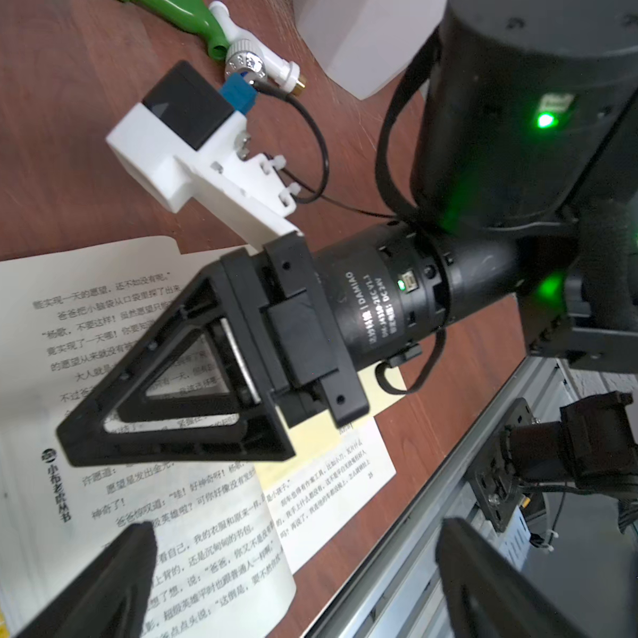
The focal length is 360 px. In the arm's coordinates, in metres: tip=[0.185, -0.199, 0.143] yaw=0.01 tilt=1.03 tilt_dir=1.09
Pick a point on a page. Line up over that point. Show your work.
Page: at (313, 503)
Where the gripper would land: (147, 502)
Gap right in the image ≈ 0.115 m
Gap up in the image ≈ -0.005 m
Image right, in the arm's axes = (cos(yaw), sin(yaw)) = (cos(0.01), sin(0.01)) = (1.000, 0.010)
Image up, in the arm's axes = (-sin(yaw), cos(yaw)) = (-0.010, 1.000)
Move = gap right × image right + gap up × image up = 0.115 × (1.000, 0.010) + (-0.005) × (-0.010, 1.000) = (0.115, -0.004) m
Target = tip + move = (0.185, -0.199) + (0.115, -0.004) = (0.300, -0.203) m
Distance to move = √(0.115² + (-0.004)²) = 0.115 m
Already lined up (within 0.02 m)? 0.115 ≥ 0.02, so no
